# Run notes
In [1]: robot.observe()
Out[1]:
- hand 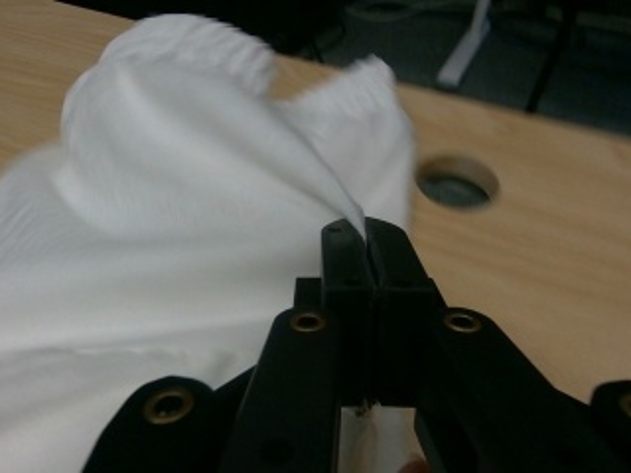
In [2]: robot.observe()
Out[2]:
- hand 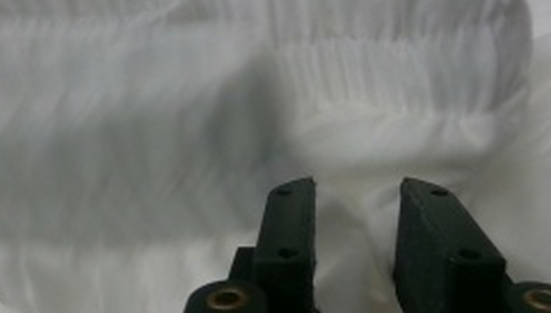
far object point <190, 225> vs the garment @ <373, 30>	point <190, 225>
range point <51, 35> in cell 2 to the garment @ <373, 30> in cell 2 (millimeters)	106
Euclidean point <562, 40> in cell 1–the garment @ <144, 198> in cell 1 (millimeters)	1145
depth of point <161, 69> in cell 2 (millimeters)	160
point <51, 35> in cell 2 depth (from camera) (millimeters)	173
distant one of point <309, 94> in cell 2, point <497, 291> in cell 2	point <309, 94> in cell 2
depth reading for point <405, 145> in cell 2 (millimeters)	136
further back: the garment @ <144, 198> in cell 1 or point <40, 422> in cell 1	garment @ <144, 198> in cell 1
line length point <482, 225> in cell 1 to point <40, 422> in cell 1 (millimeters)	218
